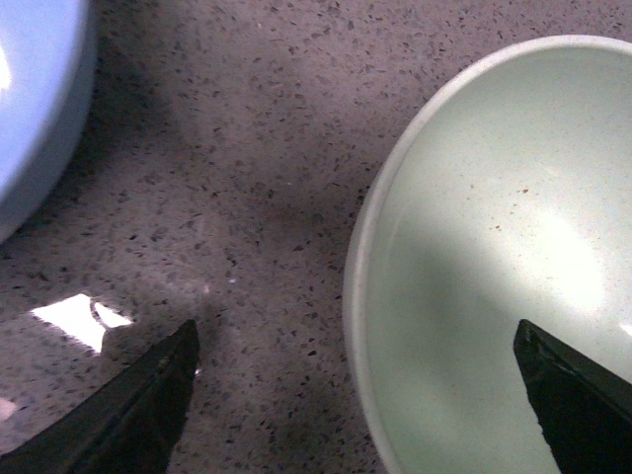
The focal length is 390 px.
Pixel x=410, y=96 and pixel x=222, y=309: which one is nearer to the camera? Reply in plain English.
The nearer one is pixel x=222, y=309.
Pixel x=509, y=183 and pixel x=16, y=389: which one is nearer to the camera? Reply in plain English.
The nearer one is pixel x=16, y=389.
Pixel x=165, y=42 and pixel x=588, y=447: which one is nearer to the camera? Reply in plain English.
The nearer one is pixel x=588, y=447.
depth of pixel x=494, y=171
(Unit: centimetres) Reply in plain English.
Looks like 13.2cm.
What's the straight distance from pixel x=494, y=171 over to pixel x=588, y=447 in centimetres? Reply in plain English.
They're about 8.5cm apart.
